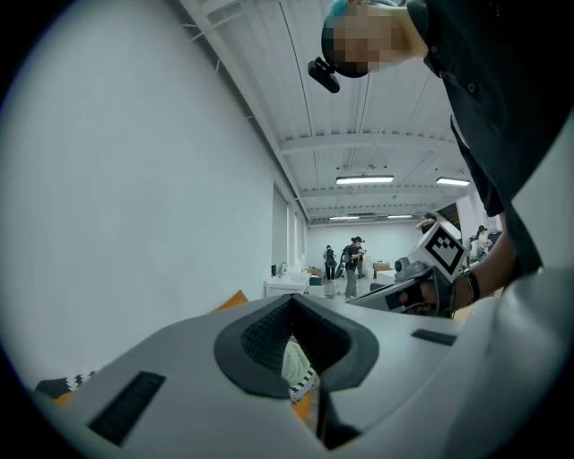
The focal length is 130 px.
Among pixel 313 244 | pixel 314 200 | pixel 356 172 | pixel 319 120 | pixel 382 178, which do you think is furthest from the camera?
pixel 313 244

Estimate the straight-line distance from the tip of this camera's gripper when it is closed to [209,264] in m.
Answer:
0.936

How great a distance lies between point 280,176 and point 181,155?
2.074 m

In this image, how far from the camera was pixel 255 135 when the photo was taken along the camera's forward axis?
60.89 inches

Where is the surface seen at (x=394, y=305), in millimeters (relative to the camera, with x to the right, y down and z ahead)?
(137, 103, 135)

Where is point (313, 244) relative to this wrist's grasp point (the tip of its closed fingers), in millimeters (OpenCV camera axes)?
(884, 582, 4822)

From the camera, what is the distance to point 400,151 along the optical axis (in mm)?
1829

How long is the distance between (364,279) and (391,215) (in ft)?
8.603

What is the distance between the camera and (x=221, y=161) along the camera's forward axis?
0.976m

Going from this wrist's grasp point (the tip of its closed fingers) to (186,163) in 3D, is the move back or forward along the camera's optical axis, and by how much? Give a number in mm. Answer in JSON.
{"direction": "forward", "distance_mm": 545}

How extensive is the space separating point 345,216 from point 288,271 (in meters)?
2.706

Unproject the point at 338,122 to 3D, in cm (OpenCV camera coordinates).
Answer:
(67.6, -145.1, 151.4)

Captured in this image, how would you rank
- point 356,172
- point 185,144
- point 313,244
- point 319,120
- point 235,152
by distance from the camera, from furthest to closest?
point 313,244
point 356,172
point 319,120
point 235,152
point 185,144

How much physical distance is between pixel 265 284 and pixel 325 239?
3656mm

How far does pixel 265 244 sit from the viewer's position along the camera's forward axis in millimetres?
1785

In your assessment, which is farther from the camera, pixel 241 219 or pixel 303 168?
pixel 303 168

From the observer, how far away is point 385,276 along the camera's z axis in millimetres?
2863

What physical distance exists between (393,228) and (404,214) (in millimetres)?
638

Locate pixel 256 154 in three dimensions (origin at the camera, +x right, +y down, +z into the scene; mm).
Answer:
(-423, -947, 1596)

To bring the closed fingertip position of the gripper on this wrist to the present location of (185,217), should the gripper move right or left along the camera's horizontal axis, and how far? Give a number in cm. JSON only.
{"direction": "left", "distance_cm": 61.9}

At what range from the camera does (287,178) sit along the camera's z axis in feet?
9.971

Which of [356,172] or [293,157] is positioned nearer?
[293,157]

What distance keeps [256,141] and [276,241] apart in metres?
1.833

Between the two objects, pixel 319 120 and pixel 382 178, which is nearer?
pixel 319 120

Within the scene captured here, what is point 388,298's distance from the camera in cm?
13.8

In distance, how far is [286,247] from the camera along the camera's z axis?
133.36 inches

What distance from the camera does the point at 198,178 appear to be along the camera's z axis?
2.497ft
